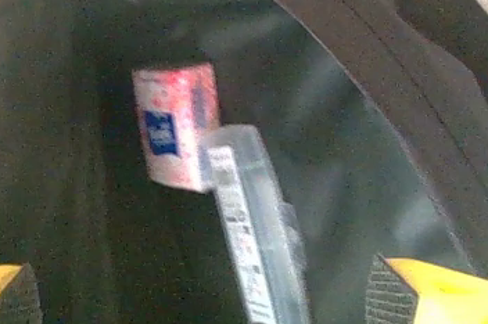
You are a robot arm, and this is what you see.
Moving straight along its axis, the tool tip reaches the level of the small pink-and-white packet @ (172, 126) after 18 cm.
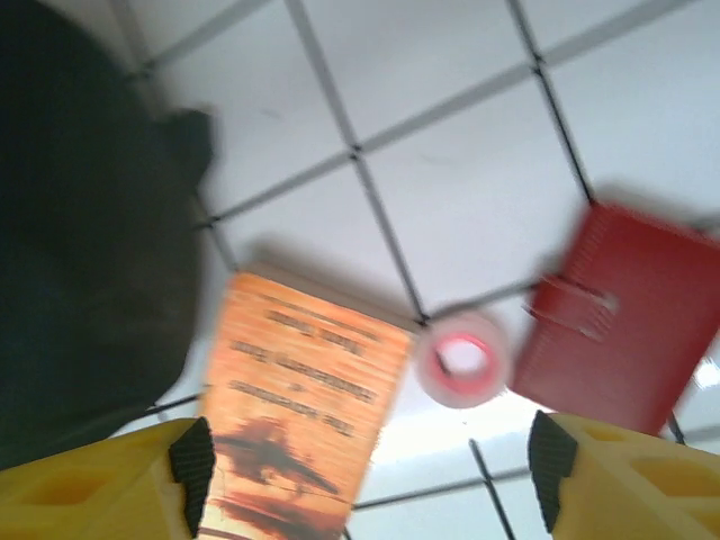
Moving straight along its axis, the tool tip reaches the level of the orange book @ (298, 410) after 13 cm.
